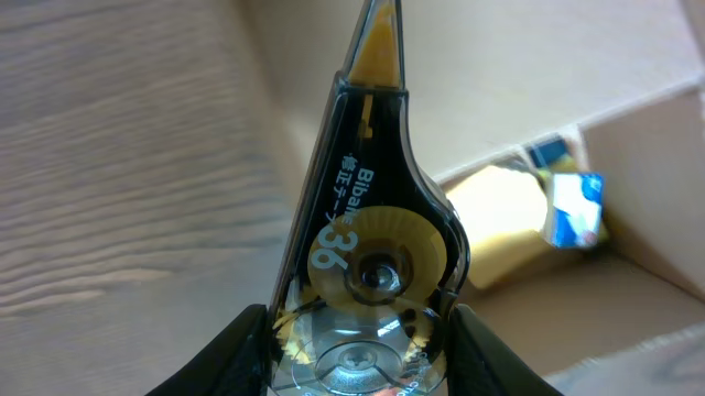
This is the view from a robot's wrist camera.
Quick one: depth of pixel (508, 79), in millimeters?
169
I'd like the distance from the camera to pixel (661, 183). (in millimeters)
206
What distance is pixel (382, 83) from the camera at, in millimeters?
64
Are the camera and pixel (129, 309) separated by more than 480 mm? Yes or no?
no
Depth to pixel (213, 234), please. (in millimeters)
283
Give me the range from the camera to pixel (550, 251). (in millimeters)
285
